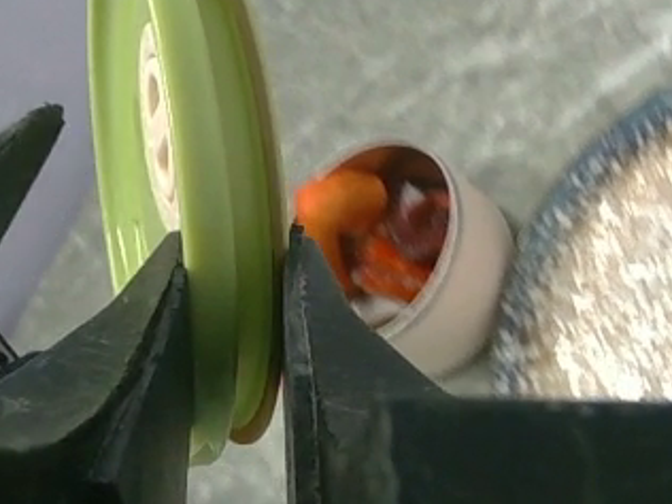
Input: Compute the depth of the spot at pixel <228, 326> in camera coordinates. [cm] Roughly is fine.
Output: Its depth is about 13 cm.
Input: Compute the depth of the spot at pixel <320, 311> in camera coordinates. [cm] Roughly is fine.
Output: Its depth is about 11 cm.
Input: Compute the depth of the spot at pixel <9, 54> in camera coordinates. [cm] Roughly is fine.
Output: Its depth is about 71 cm.
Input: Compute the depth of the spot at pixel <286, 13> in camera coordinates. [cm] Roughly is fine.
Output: Its depth is about 67 cm.
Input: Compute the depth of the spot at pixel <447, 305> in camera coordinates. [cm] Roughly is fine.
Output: Its depth is about 40 cm.
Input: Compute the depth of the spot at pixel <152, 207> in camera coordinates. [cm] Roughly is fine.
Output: Its depth is about 20 cm.
